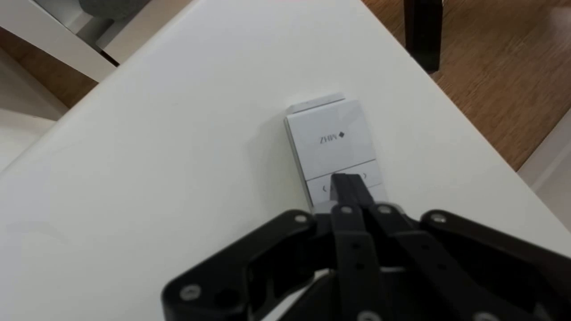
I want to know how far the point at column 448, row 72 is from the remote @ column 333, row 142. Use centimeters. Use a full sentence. The direct distance between the point at column 448, row 72 and the remote @ column 333, row 142 works out to 87.7 centimeters.
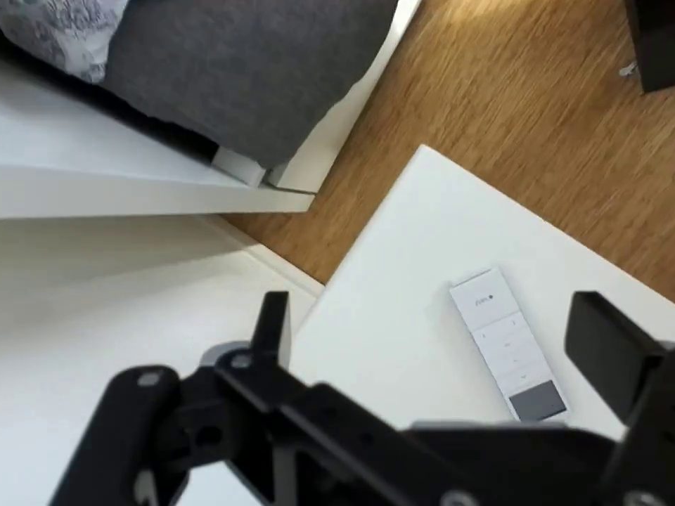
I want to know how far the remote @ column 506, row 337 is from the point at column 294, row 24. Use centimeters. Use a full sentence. The direct distance between the remote @ column 506, row 337 and the point at column 294, row 24 works out to 45.5 centimeters.
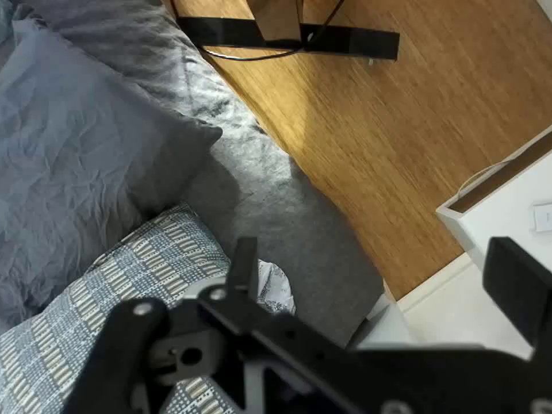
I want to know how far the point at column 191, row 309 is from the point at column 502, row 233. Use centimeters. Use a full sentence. The direct distance between the point at column 191, row 309 and the point at column 502, row 233 works out to 68.2 centimeters.
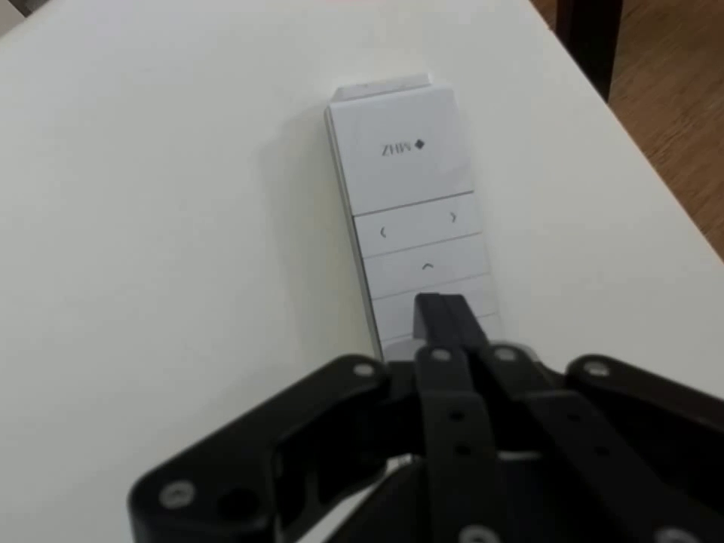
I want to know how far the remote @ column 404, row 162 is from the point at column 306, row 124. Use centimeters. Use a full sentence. The direct distance between the remote @ column 404, row 162 and the point at column 306, row 124 works out to 3.7 centimeters.
